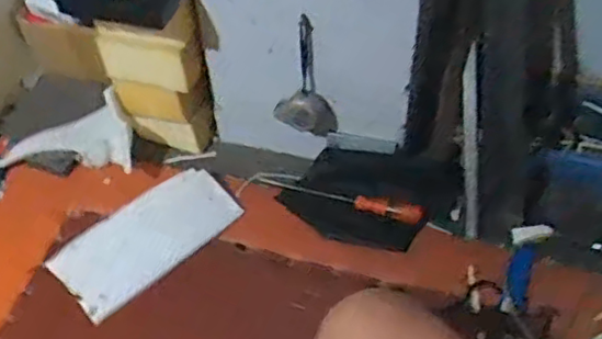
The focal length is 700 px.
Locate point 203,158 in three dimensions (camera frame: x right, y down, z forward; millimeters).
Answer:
(-176, -20, 1254)

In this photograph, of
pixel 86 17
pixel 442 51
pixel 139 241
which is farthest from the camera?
pixel 442 51

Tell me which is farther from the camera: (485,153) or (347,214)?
(485,153)

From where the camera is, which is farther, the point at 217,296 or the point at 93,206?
the point at 93,206

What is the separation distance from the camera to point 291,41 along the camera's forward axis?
3.444ft

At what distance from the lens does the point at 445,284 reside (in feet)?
3.542

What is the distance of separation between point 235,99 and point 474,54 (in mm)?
403

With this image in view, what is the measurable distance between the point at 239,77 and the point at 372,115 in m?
0.226

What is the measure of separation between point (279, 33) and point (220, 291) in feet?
1.314

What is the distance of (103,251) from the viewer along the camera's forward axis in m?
1.088

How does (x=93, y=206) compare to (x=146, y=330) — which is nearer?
(x=146, y=330)

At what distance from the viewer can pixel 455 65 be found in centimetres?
125.4

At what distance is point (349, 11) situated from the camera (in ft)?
3.359

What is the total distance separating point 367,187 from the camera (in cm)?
122.9

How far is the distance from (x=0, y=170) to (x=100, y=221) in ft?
0.722

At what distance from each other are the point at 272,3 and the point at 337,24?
0.103 metres

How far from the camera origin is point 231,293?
1.070 m

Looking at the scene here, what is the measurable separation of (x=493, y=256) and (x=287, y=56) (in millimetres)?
440

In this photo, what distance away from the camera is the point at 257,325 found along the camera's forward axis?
1035mm

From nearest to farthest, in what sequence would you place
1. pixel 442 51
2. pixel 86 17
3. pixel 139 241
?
pixel 86 17
pixel 139 241
pixel 442 51

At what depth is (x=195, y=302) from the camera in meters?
1.066

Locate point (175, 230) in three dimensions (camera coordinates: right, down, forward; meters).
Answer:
(-0.201, 0.099, 1.122)

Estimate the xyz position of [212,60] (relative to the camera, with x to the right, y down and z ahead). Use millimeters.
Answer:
(-140, -171, 1092)
